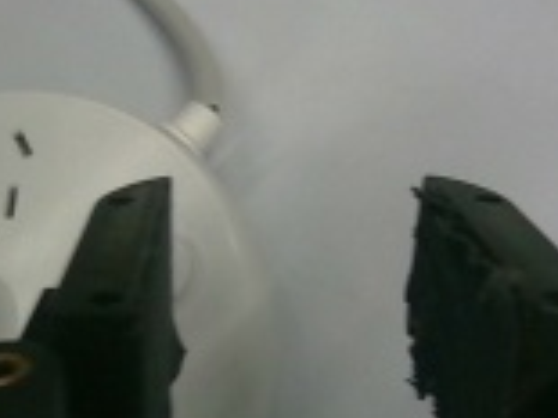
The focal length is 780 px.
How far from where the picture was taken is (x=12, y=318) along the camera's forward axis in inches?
5.72

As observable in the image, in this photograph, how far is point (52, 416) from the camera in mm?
64

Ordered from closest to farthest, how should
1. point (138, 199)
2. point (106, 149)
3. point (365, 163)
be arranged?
point (138, 199)
point (106, 149)
point (365, 163)

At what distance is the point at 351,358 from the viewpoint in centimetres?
16.7

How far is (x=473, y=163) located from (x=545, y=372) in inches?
4.52

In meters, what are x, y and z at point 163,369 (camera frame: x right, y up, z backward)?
(-0.013, -0.018, -0.086)

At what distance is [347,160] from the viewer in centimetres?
19.0

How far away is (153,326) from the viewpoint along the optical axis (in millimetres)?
81

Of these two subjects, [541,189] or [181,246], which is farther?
[541,189]

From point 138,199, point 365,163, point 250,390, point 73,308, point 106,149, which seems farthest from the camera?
point 365,163

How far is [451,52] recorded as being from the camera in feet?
0.665

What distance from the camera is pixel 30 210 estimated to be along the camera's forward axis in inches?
6.19

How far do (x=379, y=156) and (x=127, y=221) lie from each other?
0.106 metres

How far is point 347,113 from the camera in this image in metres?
0.196

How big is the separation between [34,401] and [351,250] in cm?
12.0

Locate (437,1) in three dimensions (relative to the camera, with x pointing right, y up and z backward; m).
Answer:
(0.042, 0.055, -0.211)

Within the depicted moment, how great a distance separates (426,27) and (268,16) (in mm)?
42

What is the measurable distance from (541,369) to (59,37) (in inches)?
6.98

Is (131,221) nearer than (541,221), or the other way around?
(131,221)

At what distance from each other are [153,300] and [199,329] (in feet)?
0.200

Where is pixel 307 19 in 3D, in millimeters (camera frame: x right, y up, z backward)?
(7, 51, -211)

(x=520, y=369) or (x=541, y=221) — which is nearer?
(x=520, y=369)

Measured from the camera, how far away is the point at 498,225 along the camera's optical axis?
92 mm
